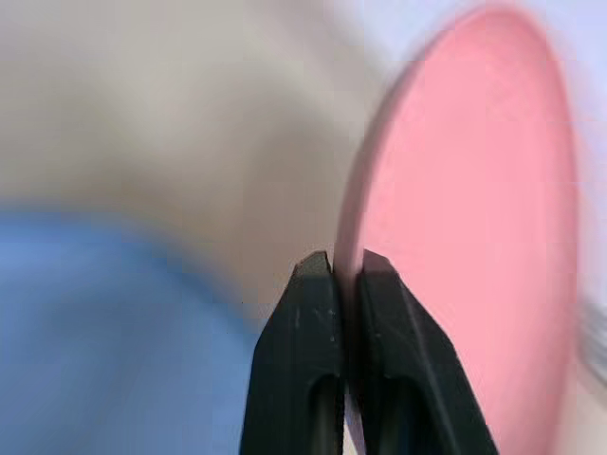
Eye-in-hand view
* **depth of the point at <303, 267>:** 8 centimetres.
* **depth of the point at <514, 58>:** 16 centimetres.
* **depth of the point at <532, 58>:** 16 centimetres.
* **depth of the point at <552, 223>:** 22 centimetres.
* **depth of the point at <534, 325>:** 21 centimetres.
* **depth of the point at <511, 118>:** 17 centimetres.
